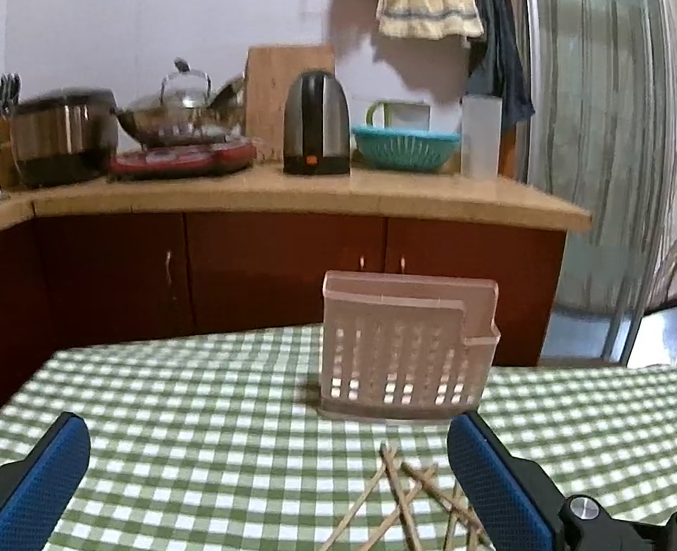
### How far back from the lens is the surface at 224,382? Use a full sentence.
The surface at 224,382 lies at roughly 50.6 centimetres from the camera.

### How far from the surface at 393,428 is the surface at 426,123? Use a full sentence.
Taking depth into account, the surface at 426,123 and the surface at 393,428 are 86.5 centimetres apart.

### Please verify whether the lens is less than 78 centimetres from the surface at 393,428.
yes

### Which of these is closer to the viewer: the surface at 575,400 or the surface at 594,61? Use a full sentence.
The surface at 575,400 and the surface at 594,61 differ in depth, and the closer of them is the surface at 575,400.

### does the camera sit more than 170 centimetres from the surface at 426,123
no

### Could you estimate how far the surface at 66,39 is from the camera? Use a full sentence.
The camera is separated from the surface at 66,39 by 111.1 centimetres.

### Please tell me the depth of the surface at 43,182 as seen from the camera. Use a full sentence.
Along the camera's viewing axis, the surface at 43,182 is 83.1 centimetres out.

